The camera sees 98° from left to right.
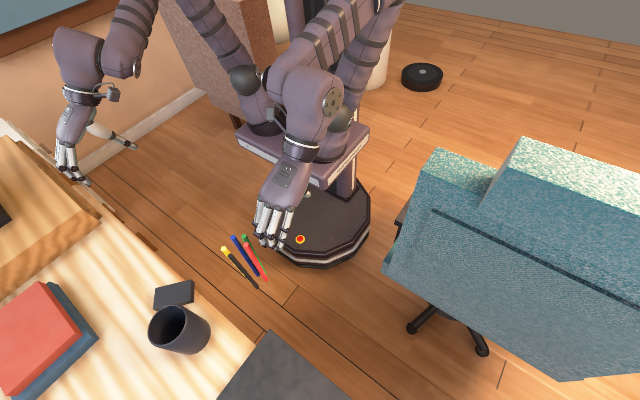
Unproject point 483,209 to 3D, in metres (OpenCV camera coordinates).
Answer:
(0.287, 0.017, 0.492)

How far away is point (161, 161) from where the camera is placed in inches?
87.10

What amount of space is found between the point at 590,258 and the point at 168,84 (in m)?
2.865

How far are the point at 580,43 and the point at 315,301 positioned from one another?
11.647 feet

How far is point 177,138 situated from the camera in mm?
2362

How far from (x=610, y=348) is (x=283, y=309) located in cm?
123.7

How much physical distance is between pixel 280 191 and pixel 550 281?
532mm

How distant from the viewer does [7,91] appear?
1.684m

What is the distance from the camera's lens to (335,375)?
1292 millimetres

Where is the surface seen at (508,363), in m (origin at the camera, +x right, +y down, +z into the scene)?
(0.855, 0.742, 1.270)

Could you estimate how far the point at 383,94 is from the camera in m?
2.508

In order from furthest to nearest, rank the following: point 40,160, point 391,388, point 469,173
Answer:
point 391,388 > point 40,160 > point 469,173

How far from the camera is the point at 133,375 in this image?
0.678m

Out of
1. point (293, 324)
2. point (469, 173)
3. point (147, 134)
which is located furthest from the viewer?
point (147, 134)

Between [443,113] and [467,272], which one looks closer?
[467,272]

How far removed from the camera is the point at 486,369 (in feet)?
4.144

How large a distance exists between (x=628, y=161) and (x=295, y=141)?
2.553 metres

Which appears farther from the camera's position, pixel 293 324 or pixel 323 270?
pixel 323 270

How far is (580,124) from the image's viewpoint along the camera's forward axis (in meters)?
2.112

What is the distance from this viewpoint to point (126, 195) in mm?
2031

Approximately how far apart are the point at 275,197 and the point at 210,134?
7.032ft

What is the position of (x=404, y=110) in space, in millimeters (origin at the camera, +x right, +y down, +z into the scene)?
(711, -753, 2357)

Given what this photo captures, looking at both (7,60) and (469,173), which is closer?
(469,173)
